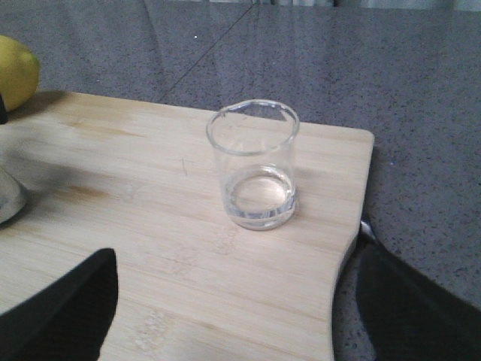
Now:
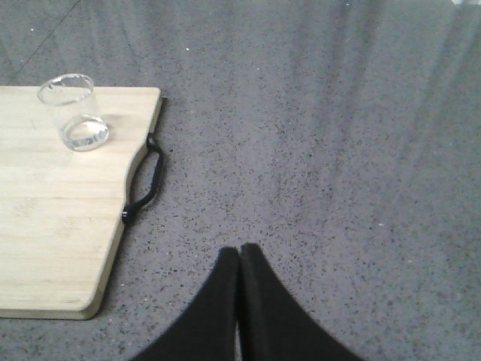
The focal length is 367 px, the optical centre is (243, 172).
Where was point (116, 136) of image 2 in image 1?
[308, 210]
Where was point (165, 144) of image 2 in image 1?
[385, 235]
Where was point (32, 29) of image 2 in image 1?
[196, 37]
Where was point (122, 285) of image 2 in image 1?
out of view
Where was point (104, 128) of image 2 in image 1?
[291, 194]
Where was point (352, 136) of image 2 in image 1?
out of view
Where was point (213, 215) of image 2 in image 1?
out of view
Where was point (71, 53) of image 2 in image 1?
[238, 68]
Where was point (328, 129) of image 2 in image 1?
out of view
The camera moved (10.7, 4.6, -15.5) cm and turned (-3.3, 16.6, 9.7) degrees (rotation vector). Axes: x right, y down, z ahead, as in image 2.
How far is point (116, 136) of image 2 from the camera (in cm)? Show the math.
Same point in image 1: (308, 210)
Lens distortion: small
Without the rotation = (308, 210) rotated by (3.3, -16.6, -9.7) degrees = (205, 186)
Disparity in x = 205 − 116 = 89 px
Pixels from centre = 205 − 243 = -38 px
Depth = (focal length × move right − pixels from centre × move ahead) / disparity = (367 × 10.7 − (-38) × (-15.5)) / 89 = (3926.9 − 589) / 89 = 3337.9 / 89 = 37.5 cm
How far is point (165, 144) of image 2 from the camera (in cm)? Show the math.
Same point in image 1: (385, 235)
Lens distortion: small
Without the rotation = (385, 235) rotated by (3.3, -16.6, -9.7) degrees = (278, 196)
Disparity in x = 278 − 165 = 113 px
Pixels from centre = 278 − 243 = 35 px
Depth = (focal length × move right − pixels from centre × move ahead) / disparity = (367 × 10.7 − 35 × (-15.5)) / 113 = (3926.9 − (-542.5)) / 113 = 4469.4 / 113 = 39.6 cm
